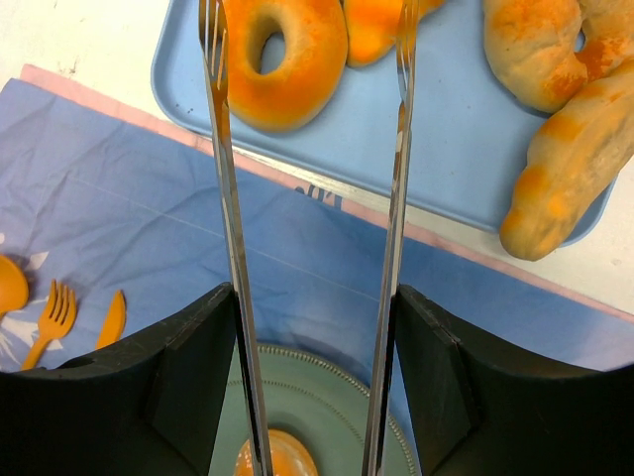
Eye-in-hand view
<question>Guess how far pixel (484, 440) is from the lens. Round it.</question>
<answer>7 centimeters</answer>
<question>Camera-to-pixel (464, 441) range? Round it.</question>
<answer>7 centimeters</answer>
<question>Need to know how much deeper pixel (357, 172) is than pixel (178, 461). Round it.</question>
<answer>17 centimeters</answer>
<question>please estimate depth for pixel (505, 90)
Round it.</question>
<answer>25 centimeters</answer>
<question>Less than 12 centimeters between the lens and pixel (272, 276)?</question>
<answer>nope</answer>
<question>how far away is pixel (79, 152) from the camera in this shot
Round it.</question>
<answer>27 centimeters</answer>
